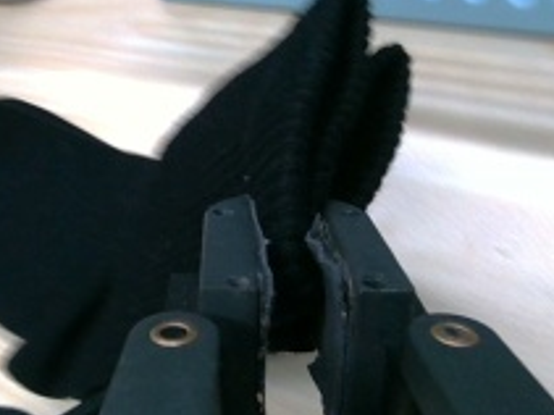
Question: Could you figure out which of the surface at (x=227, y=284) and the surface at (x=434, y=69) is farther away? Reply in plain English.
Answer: Depth comparison of the surface at (x=227, y=284) and the surface at (x=434, y=69): the farther is the surface at (x=434, y=69).

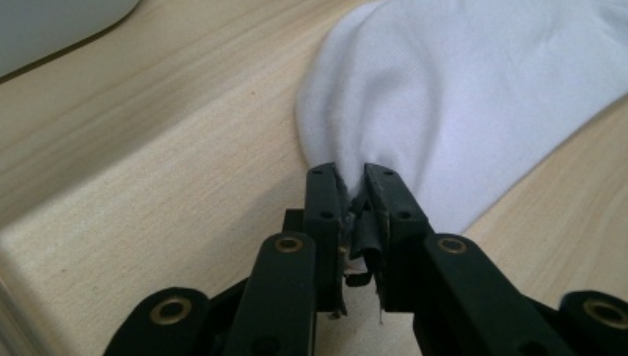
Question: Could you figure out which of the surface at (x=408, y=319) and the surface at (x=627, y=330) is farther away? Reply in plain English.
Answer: Depth comparison of the surface at (x=408, y=319) and the surface at (x=627, y=330): the farther is the surface at (x=408, y=319).

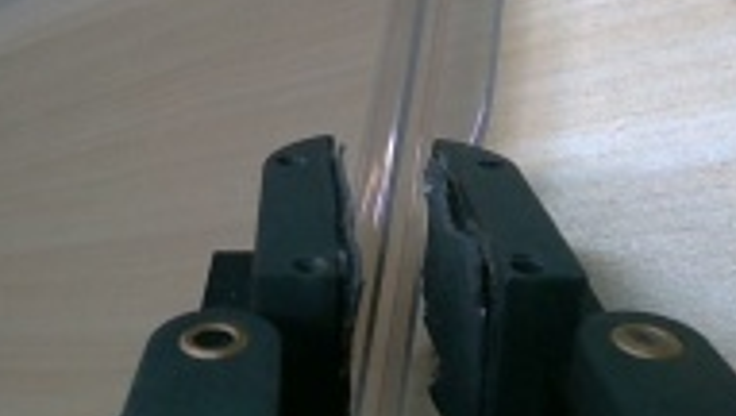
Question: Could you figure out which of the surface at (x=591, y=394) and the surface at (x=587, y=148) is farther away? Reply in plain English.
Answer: Depth comparison of the surface at (x=591, y=394) and the surface at (x=587, y=148): the farther is the surface at (x=587, y=148).

